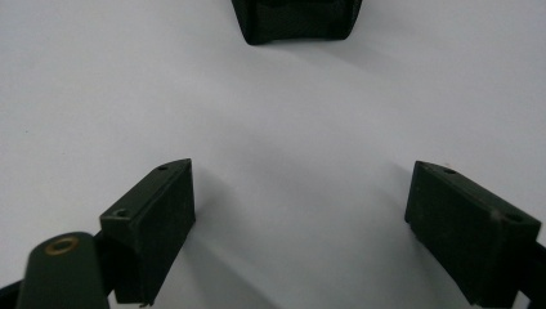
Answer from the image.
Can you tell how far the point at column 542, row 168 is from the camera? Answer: 11.2 centimeters
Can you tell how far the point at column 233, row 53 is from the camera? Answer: 14.4 centimeters
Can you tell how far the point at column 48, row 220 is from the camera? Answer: 10.4 centimeters
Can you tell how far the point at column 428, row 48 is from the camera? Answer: 14.5 centimeters
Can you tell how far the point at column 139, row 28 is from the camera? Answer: 15.3 centimeters
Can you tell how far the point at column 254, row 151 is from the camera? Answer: 11.6 centimeters
